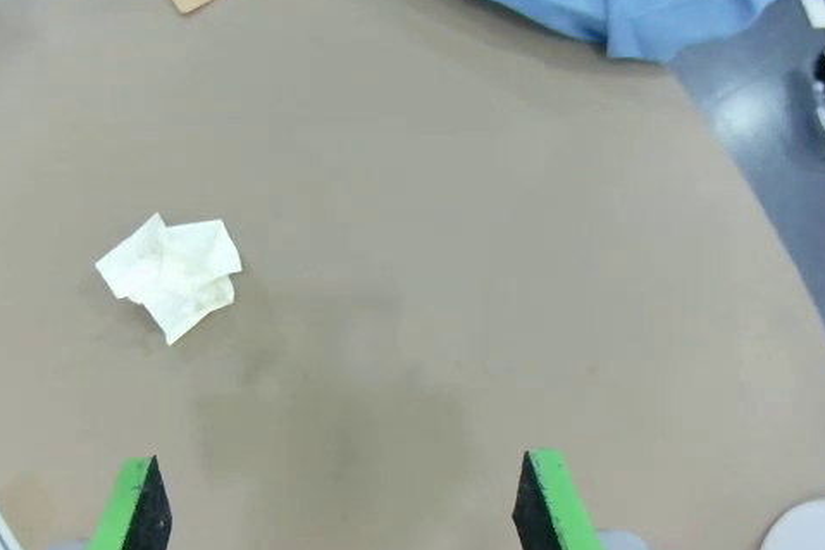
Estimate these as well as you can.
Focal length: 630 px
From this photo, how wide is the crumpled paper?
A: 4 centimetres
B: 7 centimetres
B
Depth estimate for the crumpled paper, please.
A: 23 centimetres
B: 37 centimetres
B
